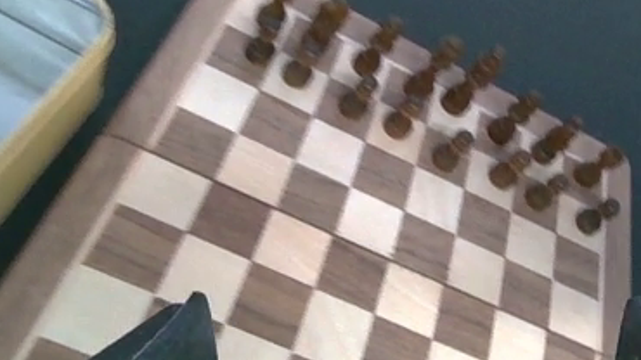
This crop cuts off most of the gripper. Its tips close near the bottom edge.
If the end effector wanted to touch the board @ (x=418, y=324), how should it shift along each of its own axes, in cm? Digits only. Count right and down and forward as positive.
[-0.1, 15.7, 17.1]
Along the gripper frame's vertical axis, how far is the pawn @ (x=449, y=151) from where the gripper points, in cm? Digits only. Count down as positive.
10.7
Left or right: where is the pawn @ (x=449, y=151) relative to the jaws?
right
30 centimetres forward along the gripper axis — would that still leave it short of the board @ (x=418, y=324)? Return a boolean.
False
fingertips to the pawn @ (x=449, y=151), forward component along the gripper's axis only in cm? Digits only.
24.7
